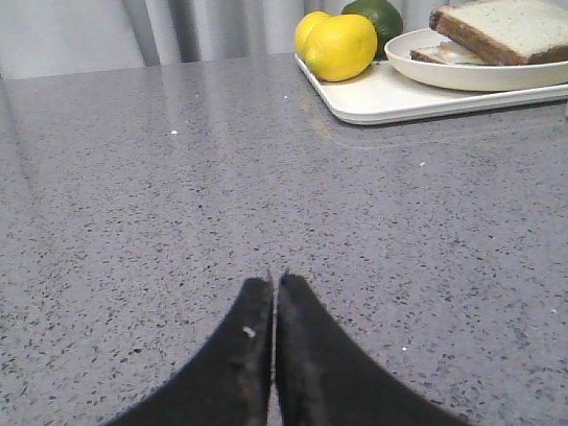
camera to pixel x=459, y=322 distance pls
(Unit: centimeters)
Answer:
20.7
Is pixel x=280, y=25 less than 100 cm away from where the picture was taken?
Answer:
yes
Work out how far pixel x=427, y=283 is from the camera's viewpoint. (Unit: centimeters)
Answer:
22.8
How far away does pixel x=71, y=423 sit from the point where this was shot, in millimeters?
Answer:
182
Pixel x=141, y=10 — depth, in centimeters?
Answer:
64.7
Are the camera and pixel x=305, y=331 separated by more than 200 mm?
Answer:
no
